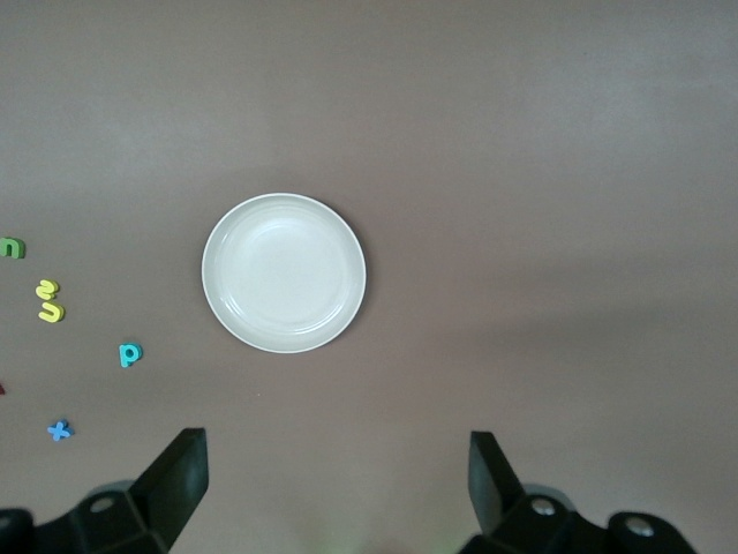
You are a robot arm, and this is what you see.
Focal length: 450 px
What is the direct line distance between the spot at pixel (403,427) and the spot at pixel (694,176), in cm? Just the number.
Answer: 48.9
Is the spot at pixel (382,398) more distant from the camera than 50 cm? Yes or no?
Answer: Yes.
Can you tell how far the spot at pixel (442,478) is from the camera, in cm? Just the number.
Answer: 62.7
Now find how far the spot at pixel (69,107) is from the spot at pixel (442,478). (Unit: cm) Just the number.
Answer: 67.5
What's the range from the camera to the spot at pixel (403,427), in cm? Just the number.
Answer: 61.1
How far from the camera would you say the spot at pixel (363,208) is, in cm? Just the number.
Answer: 54.9
